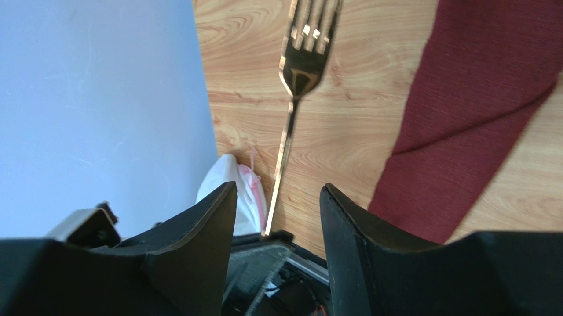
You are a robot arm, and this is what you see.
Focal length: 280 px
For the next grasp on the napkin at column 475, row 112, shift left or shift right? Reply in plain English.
To reach the napkin, the hand has to go right.
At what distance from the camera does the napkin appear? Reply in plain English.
The depth of the napkin is 0.225 m.
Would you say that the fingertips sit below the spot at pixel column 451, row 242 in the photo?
No.
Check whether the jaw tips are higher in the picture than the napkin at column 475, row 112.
No.
